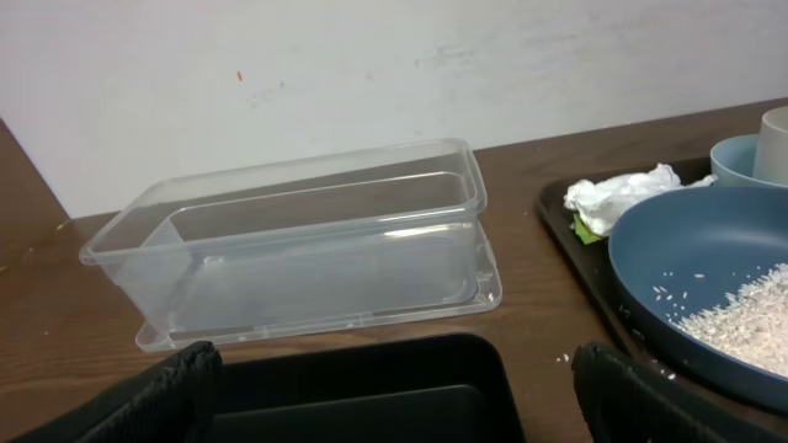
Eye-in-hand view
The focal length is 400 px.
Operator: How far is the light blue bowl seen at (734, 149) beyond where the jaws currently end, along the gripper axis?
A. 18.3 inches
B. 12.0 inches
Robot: B.
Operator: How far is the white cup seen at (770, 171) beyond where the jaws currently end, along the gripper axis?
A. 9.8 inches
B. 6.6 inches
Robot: A.
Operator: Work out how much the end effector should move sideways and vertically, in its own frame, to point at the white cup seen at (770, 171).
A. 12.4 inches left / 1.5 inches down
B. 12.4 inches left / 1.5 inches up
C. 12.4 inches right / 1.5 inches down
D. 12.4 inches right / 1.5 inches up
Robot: C.
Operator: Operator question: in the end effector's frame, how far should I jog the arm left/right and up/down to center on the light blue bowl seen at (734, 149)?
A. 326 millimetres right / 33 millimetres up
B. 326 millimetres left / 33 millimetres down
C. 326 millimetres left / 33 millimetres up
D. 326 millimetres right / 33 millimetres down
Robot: D.
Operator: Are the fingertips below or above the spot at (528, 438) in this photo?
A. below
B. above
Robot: B.
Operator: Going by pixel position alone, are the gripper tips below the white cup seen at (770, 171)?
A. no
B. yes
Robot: B.
